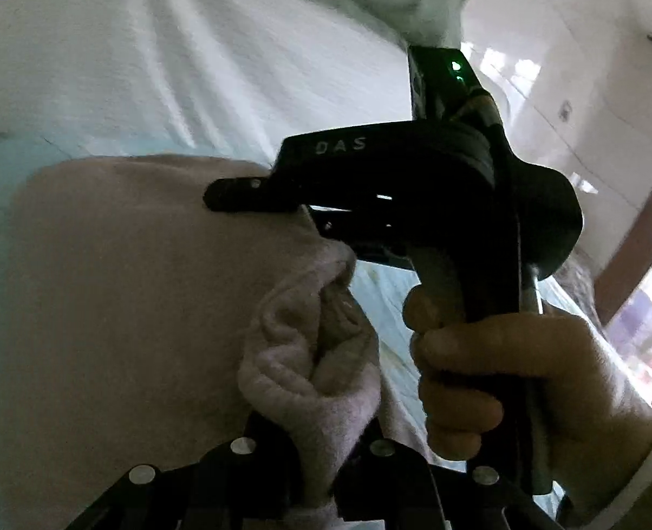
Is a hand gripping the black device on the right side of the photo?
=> Yes, a hand is gripping the black device.
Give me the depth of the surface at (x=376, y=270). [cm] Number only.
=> 35.6
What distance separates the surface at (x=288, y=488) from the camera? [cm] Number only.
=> 7.0
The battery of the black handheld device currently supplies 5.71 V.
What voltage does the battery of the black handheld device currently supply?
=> The battery currently supplies 5.71 V.
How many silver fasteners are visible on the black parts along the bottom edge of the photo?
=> There are four silver fasteners visible along the bottom edge.
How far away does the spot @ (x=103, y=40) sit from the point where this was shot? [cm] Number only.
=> 25.2
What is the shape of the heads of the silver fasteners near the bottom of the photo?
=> Round and flat
